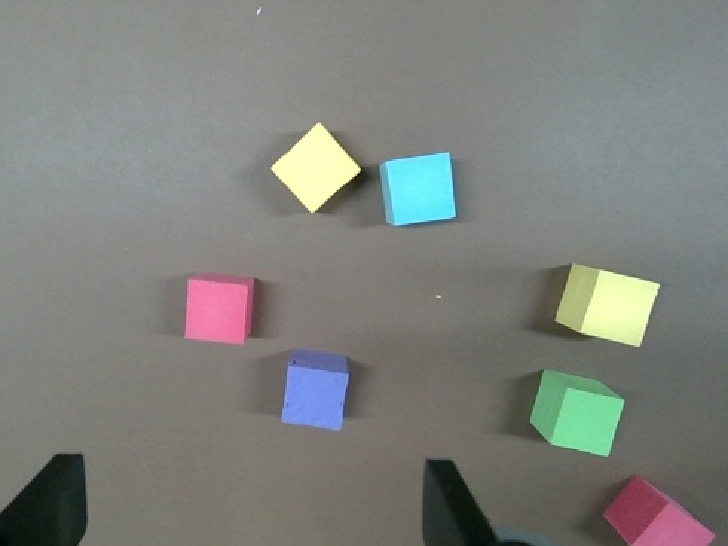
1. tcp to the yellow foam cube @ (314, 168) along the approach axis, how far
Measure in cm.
39.1 cm
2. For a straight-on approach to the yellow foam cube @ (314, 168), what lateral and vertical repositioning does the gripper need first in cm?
right 3.1 cm, up 12.5 cm
